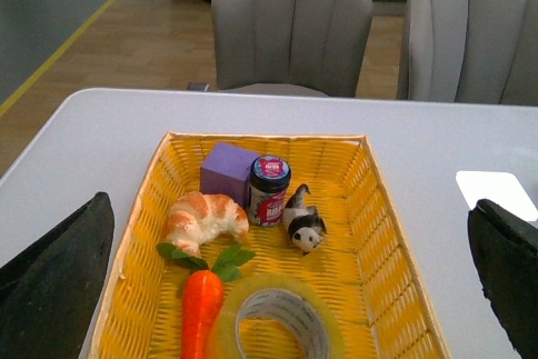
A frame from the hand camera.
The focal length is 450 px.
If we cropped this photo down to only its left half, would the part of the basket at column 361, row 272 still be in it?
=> No
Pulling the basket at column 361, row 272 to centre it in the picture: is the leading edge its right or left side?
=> Left
